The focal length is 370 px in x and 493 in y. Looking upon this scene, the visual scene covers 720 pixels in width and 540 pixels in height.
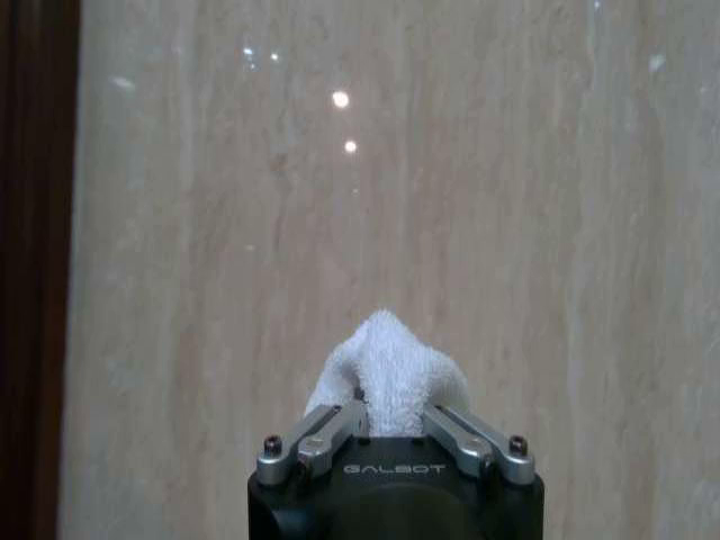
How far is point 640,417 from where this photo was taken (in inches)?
10.49

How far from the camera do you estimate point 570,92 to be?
0.27 m

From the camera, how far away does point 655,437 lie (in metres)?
0.27

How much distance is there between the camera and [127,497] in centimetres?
26.4

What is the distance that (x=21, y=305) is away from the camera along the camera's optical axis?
0.24 m

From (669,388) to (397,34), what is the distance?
284 mm

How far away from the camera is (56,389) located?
259 mm

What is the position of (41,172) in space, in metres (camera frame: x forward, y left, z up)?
(0.244, 0.220, 0.053)

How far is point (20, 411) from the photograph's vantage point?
240 millimetres

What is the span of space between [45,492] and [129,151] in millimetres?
192

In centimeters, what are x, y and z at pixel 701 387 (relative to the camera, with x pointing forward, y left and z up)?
(26.7, -25.2, -6.2)

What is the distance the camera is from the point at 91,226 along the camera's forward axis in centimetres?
26.7

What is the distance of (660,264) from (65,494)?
1.514ft

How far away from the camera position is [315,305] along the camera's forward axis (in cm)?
26.8

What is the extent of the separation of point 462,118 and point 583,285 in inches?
5.10

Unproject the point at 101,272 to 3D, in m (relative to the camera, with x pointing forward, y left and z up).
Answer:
(0.267, 0.195, 0.002)

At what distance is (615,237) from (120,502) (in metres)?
0.40

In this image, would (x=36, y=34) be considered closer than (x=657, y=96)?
Yes

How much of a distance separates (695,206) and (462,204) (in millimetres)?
176
